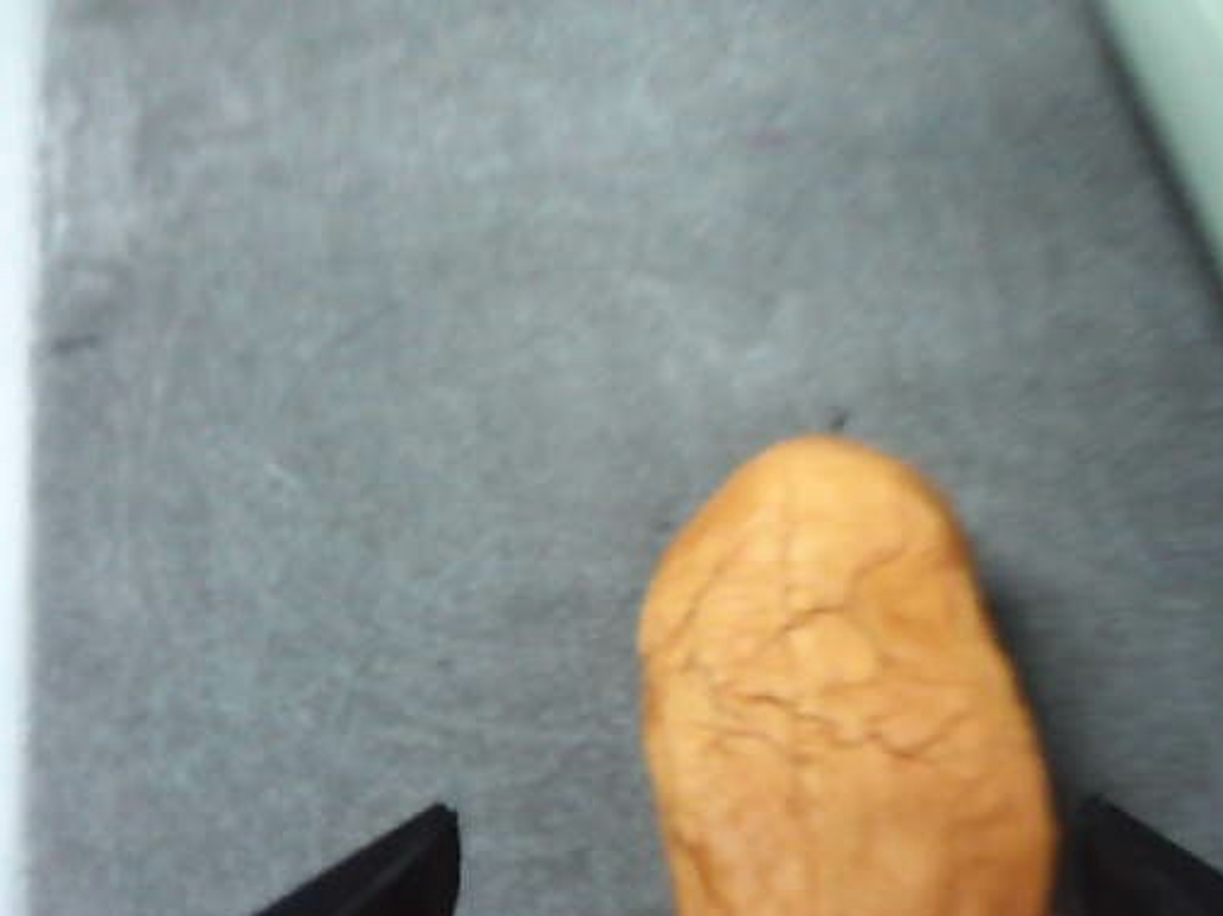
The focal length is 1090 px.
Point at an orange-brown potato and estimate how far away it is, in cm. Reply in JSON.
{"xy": [849, 774], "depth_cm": 12.6}
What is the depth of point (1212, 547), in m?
0.188
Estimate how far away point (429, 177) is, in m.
0.221
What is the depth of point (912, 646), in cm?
13.2
